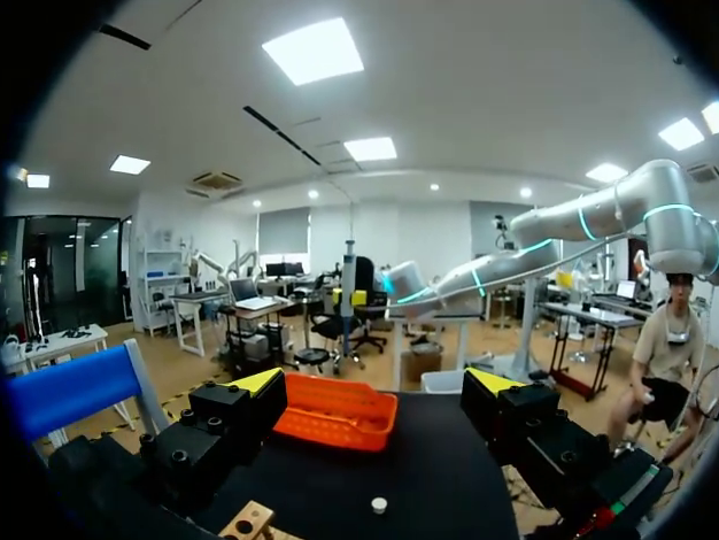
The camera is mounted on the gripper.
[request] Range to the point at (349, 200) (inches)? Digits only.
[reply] 208.6
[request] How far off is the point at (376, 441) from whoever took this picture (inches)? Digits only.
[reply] 14.8
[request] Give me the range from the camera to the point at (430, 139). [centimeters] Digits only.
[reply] 257.4
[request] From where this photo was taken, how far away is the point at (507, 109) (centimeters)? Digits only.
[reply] 163.6
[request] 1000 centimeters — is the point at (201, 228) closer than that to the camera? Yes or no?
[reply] Yes.
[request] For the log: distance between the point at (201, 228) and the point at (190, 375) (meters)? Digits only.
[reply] 3.588
